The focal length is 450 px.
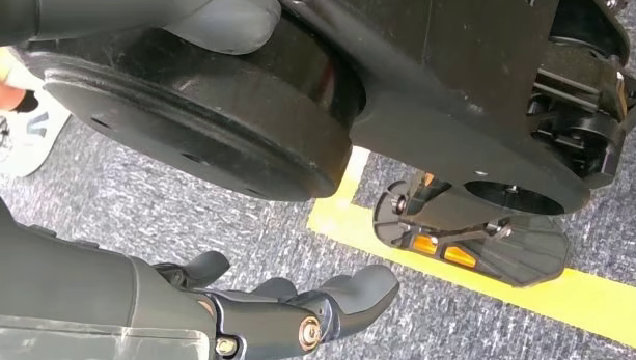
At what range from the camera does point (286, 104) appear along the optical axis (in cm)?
13.6

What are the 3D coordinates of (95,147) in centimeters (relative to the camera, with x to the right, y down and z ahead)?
(-55.5, -8.0, 106.2)

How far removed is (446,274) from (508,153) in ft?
1.469

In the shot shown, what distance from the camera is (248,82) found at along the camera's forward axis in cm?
12.8

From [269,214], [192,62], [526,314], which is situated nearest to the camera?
[192,62]

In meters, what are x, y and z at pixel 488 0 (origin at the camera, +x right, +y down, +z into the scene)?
(0.064, -0.068, 0.174)

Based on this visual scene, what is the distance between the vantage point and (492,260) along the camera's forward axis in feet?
1.891

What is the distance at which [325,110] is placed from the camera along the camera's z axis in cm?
14.8

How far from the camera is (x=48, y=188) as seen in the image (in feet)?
3.709

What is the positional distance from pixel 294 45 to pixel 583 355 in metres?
0.554

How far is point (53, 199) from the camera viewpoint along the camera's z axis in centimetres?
111.0

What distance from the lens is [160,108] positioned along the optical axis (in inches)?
4.91

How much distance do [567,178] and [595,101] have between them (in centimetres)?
3.7

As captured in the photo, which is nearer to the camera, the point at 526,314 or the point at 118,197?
the point at 526,314

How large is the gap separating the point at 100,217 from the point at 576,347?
931 mm

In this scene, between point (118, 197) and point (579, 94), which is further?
point (118, 197)

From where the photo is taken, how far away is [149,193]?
0.938 m

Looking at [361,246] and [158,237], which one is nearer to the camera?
[361,246]

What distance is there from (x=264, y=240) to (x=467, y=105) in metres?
0.633

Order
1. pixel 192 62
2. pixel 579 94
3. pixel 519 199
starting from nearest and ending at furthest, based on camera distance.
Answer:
pixel 192 62
pixel 579 94
pixel 519 199

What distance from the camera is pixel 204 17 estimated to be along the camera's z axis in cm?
10.4

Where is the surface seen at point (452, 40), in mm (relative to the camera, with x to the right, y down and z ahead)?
(48, -50, 165)

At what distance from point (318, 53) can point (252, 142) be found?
0.036 metres
